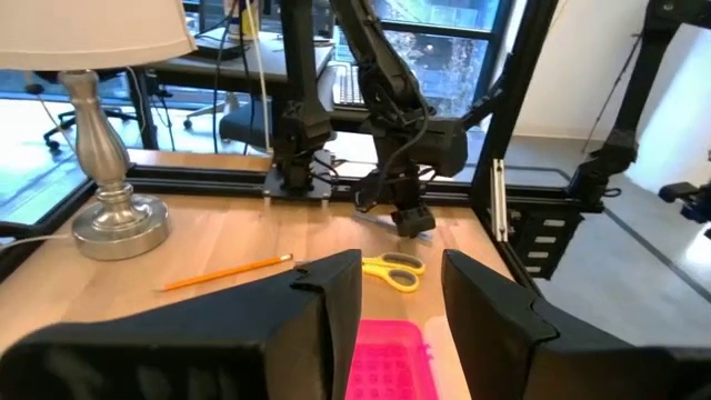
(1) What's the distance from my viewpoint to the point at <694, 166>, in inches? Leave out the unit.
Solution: 102.1
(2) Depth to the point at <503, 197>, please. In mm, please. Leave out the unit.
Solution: 675
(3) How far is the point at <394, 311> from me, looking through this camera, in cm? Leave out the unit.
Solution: 48.6
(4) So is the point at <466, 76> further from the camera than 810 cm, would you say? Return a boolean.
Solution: false
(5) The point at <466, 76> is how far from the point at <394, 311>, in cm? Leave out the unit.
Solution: 342.0
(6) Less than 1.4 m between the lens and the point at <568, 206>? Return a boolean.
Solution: true
